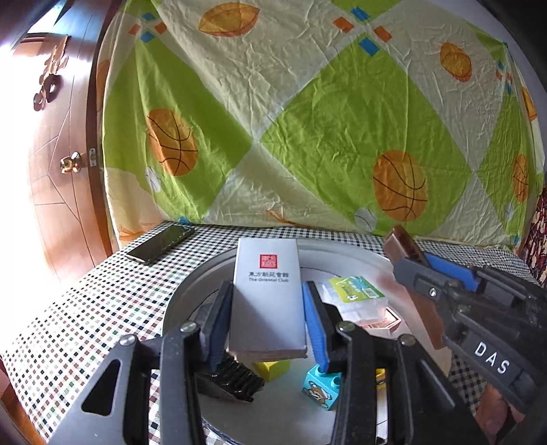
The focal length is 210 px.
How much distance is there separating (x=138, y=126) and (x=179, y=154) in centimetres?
14.8

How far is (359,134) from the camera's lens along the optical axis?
345 millimetres

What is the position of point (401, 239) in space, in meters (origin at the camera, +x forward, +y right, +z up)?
(0.129, 0.097, -0.004)

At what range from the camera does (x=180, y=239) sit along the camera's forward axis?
0.408 m

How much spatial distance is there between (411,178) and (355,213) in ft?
0.513

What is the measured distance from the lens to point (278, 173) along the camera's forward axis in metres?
0.423

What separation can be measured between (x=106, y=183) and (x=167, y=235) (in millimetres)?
251

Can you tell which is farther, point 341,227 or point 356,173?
point 341,227

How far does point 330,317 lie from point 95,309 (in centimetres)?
30.6

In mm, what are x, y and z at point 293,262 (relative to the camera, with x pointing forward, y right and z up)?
(128, 16, -17)

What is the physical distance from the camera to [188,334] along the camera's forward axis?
71mm

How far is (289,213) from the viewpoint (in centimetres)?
46.0

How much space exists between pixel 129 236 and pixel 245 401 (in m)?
0.543

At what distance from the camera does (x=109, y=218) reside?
0.495m

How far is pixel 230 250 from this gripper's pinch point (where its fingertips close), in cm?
13.5

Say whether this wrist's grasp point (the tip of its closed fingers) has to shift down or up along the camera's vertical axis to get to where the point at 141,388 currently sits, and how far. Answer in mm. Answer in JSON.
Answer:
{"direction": "down", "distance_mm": 22}

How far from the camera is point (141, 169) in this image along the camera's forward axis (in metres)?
0.445

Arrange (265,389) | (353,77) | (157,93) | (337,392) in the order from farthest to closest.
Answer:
(157,93)
(353,77)
(265,389)
(337,392)

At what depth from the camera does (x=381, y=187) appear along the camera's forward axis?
1.256 feet

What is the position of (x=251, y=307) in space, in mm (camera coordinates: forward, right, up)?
(108, -9, -39)

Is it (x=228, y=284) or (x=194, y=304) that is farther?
(x=194, y=304)

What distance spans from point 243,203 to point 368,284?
1.068 feet

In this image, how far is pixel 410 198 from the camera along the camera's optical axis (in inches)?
14.89

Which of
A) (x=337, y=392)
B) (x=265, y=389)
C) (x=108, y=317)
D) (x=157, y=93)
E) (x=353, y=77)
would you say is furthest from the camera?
(x=157, y=93)

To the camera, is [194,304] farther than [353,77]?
No

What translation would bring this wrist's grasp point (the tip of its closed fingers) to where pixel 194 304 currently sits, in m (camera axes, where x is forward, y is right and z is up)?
(0.085, -0.082, -0.044)

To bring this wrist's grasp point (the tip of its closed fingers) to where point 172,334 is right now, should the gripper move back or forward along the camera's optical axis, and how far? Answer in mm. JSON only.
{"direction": "back", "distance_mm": 61}
